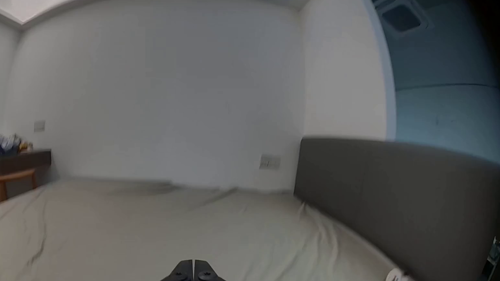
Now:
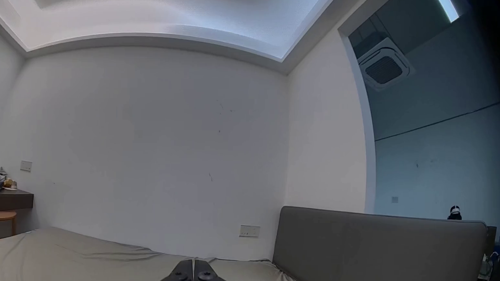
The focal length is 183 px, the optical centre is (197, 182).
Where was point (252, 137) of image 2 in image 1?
[266, 68]
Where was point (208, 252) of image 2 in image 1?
[229, 182]
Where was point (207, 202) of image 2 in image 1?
[224, 134]
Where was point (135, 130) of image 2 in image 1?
[146, 69]
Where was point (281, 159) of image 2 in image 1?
[298, 91]
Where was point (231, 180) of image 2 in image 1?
[247, 111]
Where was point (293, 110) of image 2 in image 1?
[307, 43]
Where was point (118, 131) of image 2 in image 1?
[128, 73]
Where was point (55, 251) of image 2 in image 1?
[76, 196]
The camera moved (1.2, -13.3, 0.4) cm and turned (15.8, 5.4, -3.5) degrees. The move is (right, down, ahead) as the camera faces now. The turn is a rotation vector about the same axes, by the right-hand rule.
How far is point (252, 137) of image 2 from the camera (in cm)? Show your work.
Same point in image 1: (266, 68)
Lens distortion: too large to triangulate
Depth ~ 151.3 cm
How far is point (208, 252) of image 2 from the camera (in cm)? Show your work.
Same point in image 1: (229, 182)
Lens distortion: small
With the camera's turn undone = (229, 182) rotated by (-15.8, -5.4, 3.5) degrees = (211, 235)
Disparity in y = 235 - 252 = -17 px
Pixels from centre = 235 - 182 = 53 px
Depth = (focal length * move down - pixels from centre * move ahead) / disparity = (183 * (-13.3) - 53 * 0.4) / (-17) = (-2433.9 - 21.2) / (-17) = -2455.1 / (-17) = 144.4 cm
